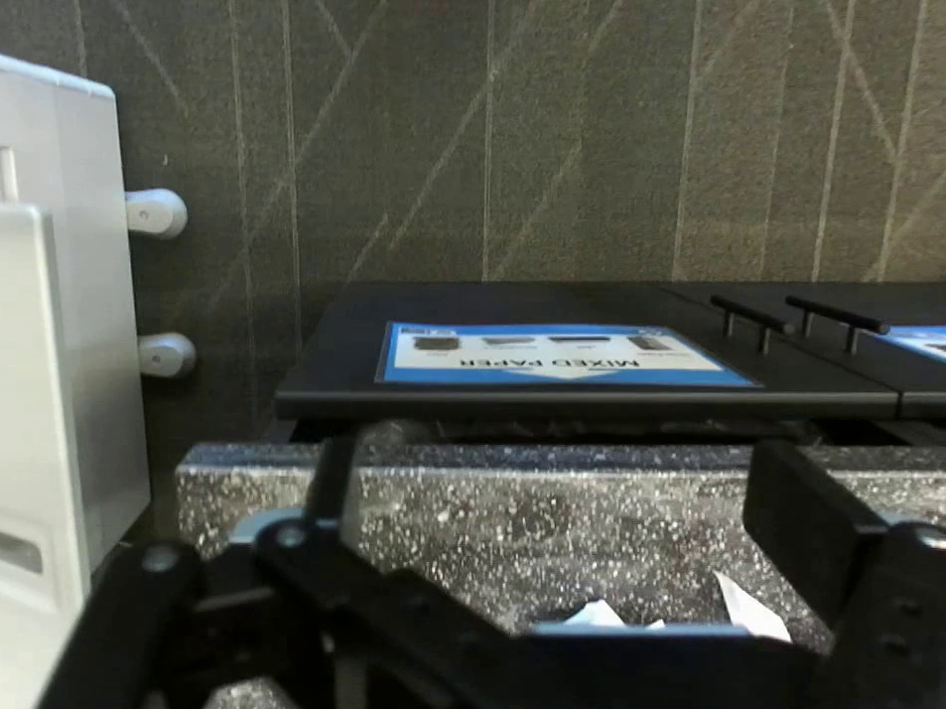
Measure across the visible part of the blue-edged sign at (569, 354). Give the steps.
Real size ~ 28.2 cm
Endpoints: (385, 353), (709, 356)
Apparent size = sqrt((709 - 385)**2 + (356 - 353)**2) = 324 px
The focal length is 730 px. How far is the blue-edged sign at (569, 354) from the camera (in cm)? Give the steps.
Distance from the camera = focal length * real size / apparent size = 730 * 28.2 / 324 = 63.5 cm
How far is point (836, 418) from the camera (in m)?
0.534
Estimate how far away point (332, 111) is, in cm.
112.9
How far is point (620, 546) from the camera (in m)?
0.359
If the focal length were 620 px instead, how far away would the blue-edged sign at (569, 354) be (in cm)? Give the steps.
Distance from the camera = focal length * real size / apparent size = 620 * 28.2 / 324 = 54.0 cm
